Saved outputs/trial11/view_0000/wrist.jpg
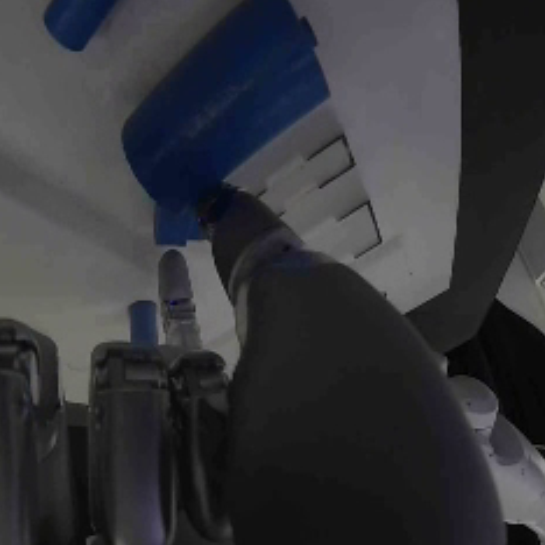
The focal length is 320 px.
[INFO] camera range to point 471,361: 115.4 centimeters
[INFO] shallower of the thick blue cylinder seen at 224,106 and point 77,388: the thick blue cylinder seen at 224,106
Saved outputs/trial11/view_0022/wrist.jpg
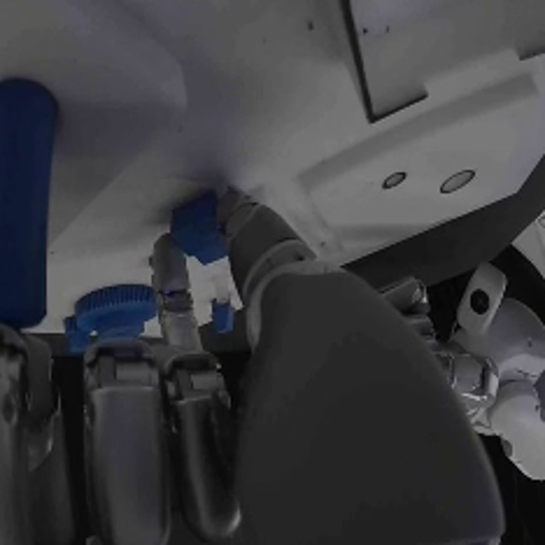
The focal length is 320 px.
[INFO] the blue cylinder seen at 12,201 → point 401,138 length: 13.4 centimeters
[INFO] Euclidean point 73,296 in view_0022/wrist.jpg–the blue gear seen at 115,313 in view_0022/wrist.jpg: 3.0 centimeters
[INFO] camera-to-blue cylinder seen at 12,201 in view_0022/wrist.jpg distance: 4.2 centimeters
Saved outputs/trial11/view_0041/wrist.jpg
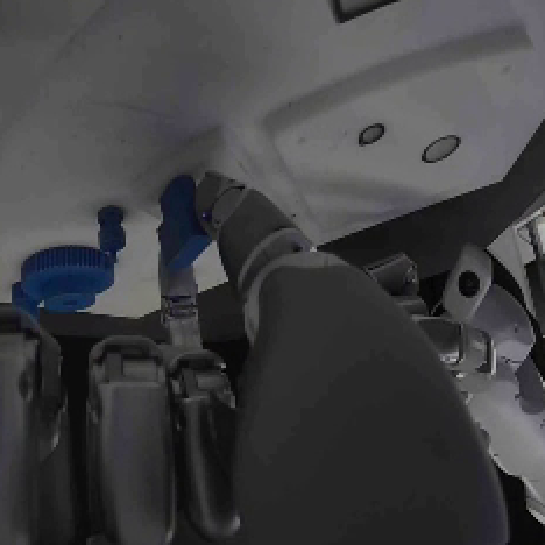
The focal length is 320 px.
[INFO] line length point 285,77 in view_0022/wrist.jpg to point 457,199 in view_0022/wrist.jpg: 16.5 centimeters
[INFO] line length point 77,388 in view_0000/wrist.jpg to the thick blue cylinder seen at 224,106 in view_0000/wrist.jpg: 27.3 centimeters
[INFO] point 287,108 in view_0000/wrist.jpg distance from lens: 8.8 centimeters
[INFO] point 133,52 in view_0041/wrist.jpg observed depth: 7.9 centimeters
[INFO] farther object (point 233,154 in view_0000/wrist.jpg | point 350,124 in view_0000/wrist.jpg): point 350,124 in view_0000/wrist.jpg
